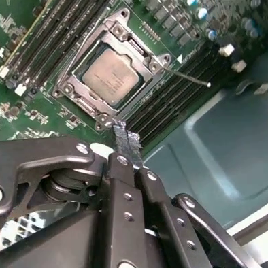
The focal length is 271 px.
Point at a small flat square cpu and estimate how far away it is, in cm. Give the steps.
Location: (113, 75)
Edges: (96, 93), (128, 59)
Size in pixels = sqrt((128 - 96)^2 + (93 - 59)^2) = 47 px
True size ≈ 4.3 cm
Depth = focal length * true size / size in pixels = 271 * 4.3 / 47 = 24.8 cm
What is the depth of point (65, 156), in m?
0.100
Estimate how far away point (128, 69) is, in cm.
24.8
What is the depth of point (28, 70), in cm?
25.0
